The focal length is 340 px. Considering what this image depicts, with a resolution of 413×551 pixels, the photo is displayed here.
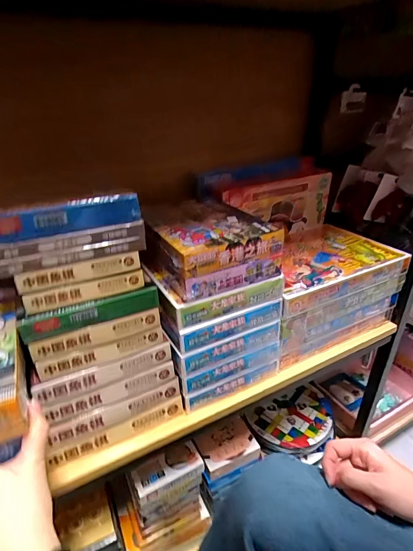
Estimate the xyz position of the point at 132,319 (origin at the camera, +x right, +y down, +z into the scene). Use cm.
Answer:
(-8.5, 5.0, 39.4)

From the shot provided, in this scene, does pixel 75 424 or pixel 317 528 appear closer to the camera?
pixel 317 528

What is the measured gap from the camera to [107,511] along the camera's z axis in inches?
21.76

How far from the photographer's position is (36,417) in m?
0.291

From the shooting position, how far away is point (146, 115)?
1.921 feet

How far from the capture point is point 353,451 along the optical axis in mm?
383

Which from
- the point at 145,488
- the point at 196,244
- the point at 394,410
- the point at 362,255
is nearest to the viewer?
the point at 196,244

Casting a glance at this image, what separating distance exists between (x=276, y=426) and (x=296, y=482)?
0.415 metres

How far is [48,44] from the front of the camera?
45.0cm

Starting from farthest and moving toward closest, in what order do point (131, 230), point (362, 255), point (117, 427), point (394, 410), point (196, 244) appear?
point (394, 410) > point (362, 255) > point (117, 427) > point (196, 244) > point (131, 230)

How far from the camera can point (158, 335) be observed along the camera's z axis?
421mm

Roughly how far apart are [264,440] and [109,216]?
624 mm

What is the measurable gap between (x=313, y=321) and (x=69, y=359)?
0.352 meters

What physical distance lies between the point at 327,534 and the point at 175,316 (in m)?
0.277

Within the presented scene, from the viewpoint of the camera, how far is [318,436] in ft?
2.465

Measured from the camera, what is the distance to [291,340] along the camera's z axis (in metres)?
0.521

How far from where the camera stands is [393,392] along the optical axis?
1.006 m

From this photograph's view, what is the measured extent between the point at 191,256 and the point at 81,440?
25.9cm

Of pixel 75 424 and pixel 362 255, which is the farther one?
pixel 362 255

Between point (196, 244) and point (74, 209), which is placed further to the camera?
point (196, 244)

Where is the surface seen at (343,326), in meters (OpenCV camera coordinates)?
(0.233, 0.086, 0.579)

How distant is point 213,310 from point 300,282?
165mm

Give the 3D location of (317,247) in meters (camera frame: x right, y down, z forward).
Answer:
(0.209, -0.053, 0.643)
